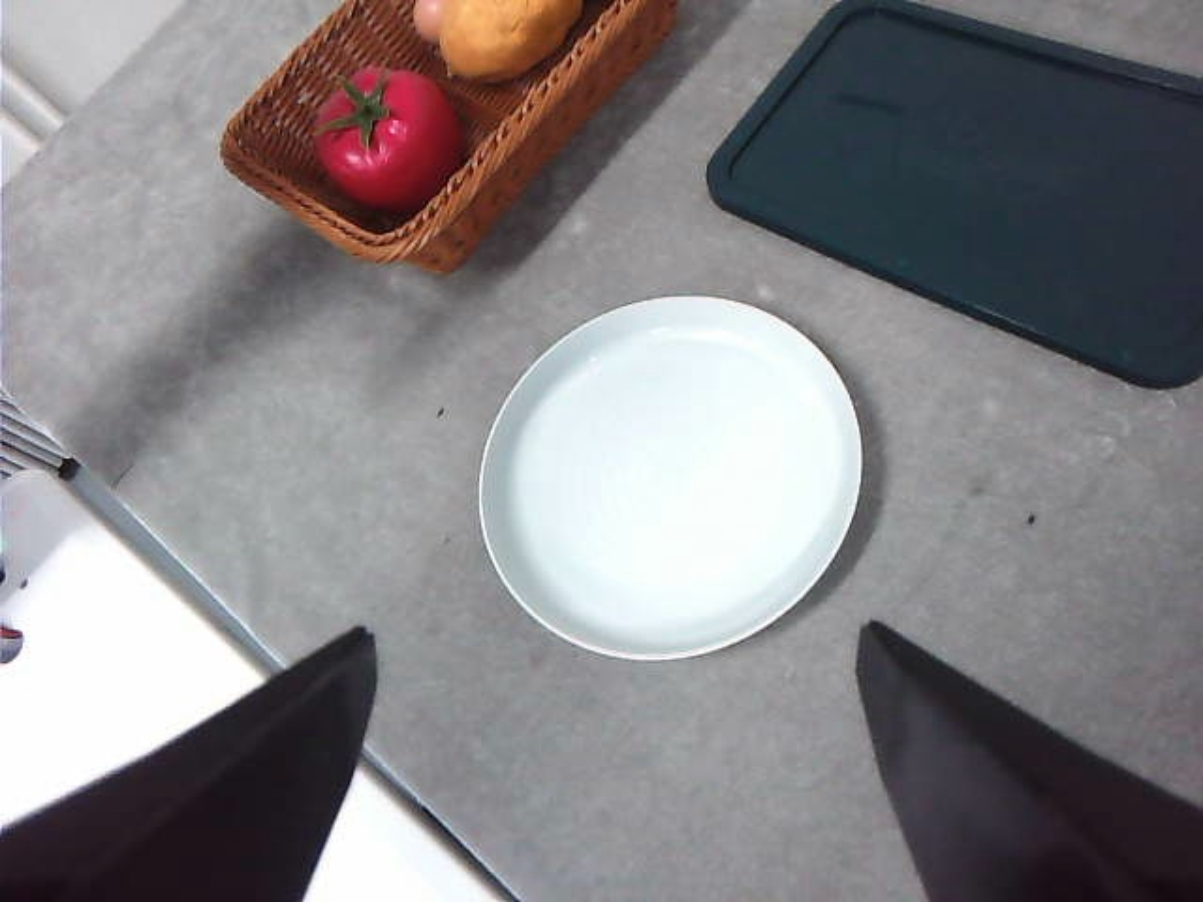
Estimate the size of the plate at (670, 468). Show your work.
True size: about 18.5 cm
Opposite edges: (480, 478), (859, 478)
Apparent size = 859 - 480 = 379 px
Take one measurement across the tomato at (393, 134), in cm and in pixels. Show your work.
True size: about 8.3 cm
Opposite edges: (340, 188), (440, 88)
Apparent size = sqrt((440 - 340)^2 + (188 - 88)^2) = 141 px
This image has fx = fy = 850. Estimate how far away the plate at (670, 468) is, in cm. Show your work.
Distance from the camera = focal length * true size / apparent size = 850 * 18.5 / 379 = 41.5 cm
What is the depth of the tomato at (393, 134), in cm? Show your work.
Distance from the camera = focal length * true size / apparent size = 850 * 8.3 / 141 = 50.0 cm
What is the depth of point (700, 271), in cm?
46.0
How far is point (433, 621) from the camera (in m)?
0.42
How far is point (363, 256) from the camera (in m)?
0.46
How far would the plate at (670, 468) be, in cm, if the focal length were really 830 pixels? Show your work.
Distance from the camera = focal length * true size / apparent size = 830 * 18.5 / 379 = 40.5 cm
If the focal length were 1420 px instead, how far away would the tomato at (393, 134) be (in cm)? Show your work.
Distance from the camera = focal length * true size / apparent size = 1420 * 8.3 / 141 = 83.6 cm
